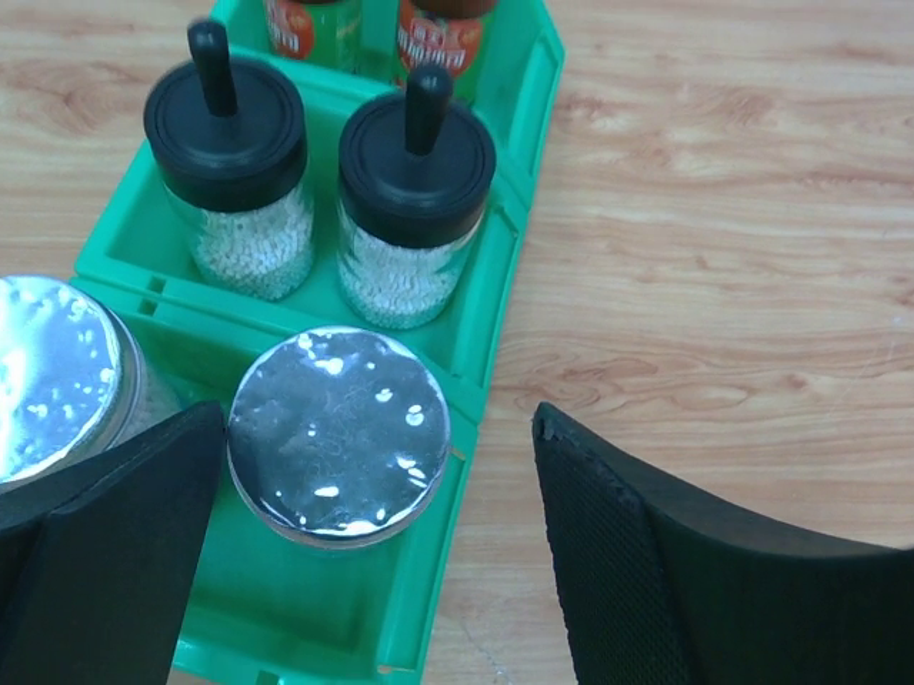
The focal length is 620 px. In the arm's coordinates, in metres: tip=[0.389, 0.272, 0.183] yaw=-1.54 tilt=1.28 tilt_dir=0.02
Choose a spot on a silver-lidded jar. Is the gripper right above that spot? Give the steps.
Silver-lidded jar: at (337, 410)
Spot straight below the gripper: (372, 425)
Error right in the image: about -0.009 m
Error up in the image: about 0.003 m
Image right, in the arm's axes = (cos(yaw), sin(yaw)) = (cos(-1.54), sin(-1.54)) = (0.031, -1.000)
Image up, in the arm's axes = (-sin(yaw), cos(yaw)) = (1.000, 0.031)
Move = error right * image right + error up * image up = -0.009 * (0.031, -1.000) + 0.003 * (1.000, 0.031) = (0.003, 0.009) m
Target = tip + move = (0.389, 0.272) + (0.003, 0.009) = (0.392, 0.281) m
Length of the move = sqrt(0.003^2 + 0.009^2) = 0.009 m
Lined up (within 0.02 m)? 0.009 < 0.02, so yes
